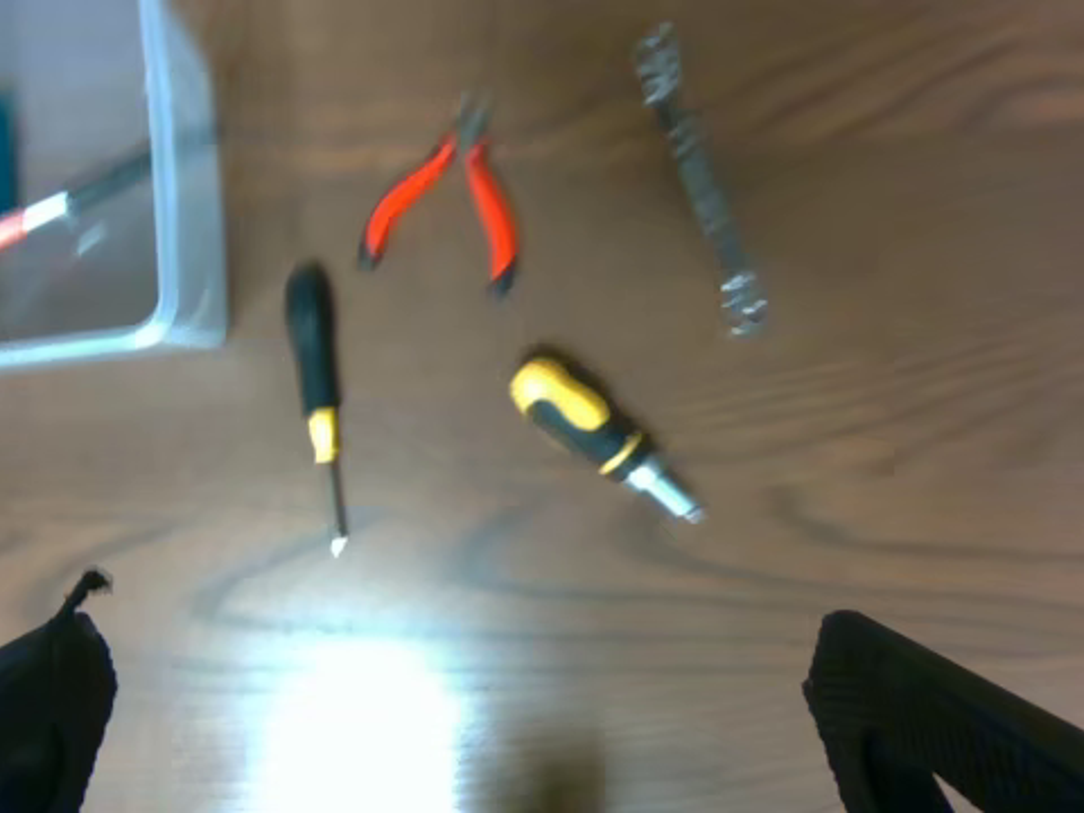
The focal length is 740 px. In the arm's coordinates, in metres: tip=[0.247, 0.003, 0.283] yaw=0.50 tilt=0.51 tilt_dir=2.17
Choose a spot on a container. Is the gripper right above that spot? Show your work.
Container: pixel (107, 290)
Where the gripper would land: (488, 514)
Error right in the picture ≈ -0.212 m
Error up in the picture ≈ 0.123 m
Picture right, in the arm's axes = (cos(yaw), sin(yaw)) = (cos(0.50), sin(0.50)) = (0.878, 0.479)
Picture up, in the arm's axes = (-sin(yaw), cos(yaw)) = (-0.479, 0.878)
Move = error right × picture right + error up × picture up = -0.212 × (0.878, 0.479) + 0.123 × (-0.479, 0.878) = (-0.245, 0.006) m
New position = tip + move = (0.247, 0.003) + (-0.245, 0.006) = (0.002, 0.009) m
Length of the move = √((-0.245)² + 0.006²) = 0.245 m
Lined up (within 0.02 m)? 0.245 ≥ 0.02, so no
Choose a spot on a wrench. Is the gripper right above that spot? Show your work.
Wrench: pixel (658, 55)
Where the gripper would land: (488, 514)
Error right in the picture ≈ 0.092 m
Error up in the picture ≈ 0.246 m
Picture right, in the arm's axes = (cos(yaw), sin(yaw)) = (cos(0.50), sin(0.50)) = (0.878, 0.479)
Picture up, in the arm's axes = (-sin(yaw), cos(yaw)) = (-0.479, 0.878)
Move = error right × picture right + error up × picture up = 0.092 × (0.878, 0.479) + 0.246 × (-0.479, 0.878) = (-0.037, 0.260) m
New position = tip + move = (0.247, 0.003) + (-0.037, 0.260) = (0.210, 0.263) m
Length of the move = √((-0.037)² + 0.260²) = 0.263 m
Lined up (within 0.02 m)? 0.263 ≥ 0.02, so no
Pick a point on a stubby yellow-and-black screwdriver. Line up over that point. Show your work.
Stubby yellow-and-black screwdriver: pixel (563, 405)
Where the gripper would land: (488, 514)
Error right in the picture ≈ 0.037 m
Error up in the picture ≈ 0.055 m
Picture right, in the arm's axes = (cos(yaw), sin(yaw)) = (cos(0.50), sin(0.50)) = (0.878, 0.479)
Picture up, in the arm's axes = (-sin(yaw), cos(yaw)) = (-0.479, 0.878)
Move = error right × picture right + error up × picture up = 0.037 × (0.878, 0.479) + 0.055 × (-0.479, 0.878) = (0.006, 0.066) m
New position = tip + move = (0.247, 0.003) + (0.006, 0.066) = (0.253, 0.069) m
Length of the move = √(0.006² + 0.066²) = 0.066 m
Lined up before moving (within 0.02 m)? 0.066 ≥ 0.02, so no
